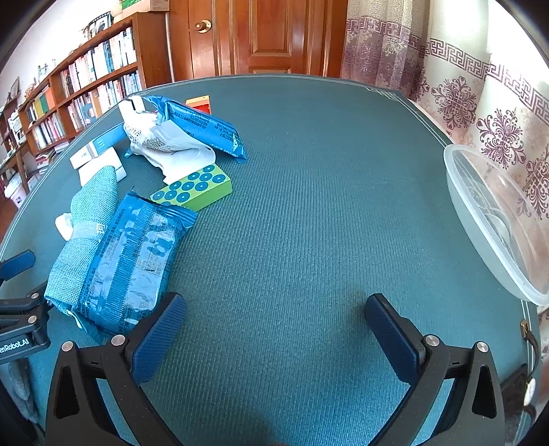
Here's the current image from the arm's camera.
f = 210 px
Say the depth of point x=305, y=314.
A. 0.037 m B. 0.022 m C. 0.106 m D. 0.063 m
C
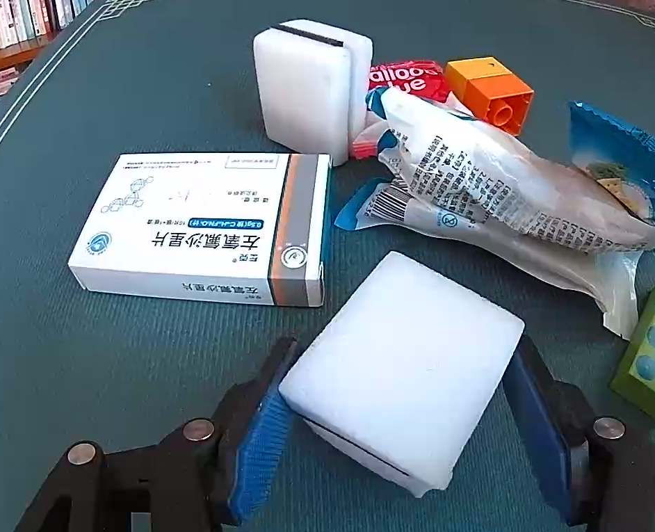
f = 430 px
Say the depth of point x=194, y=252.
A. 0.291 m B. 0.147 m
B
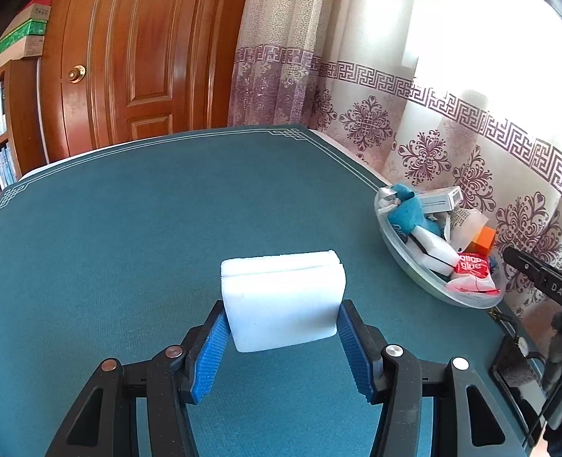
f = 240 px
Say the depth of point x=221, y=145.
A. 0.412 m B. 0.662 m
A
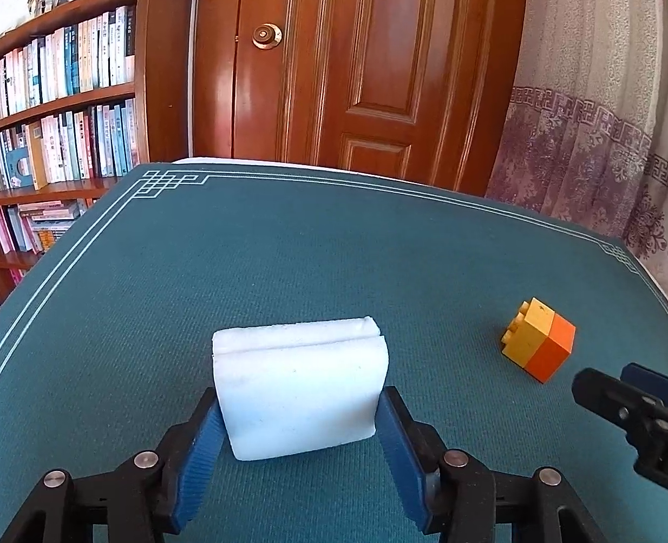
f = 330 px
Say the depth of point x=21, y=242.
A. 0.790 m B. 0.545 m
A
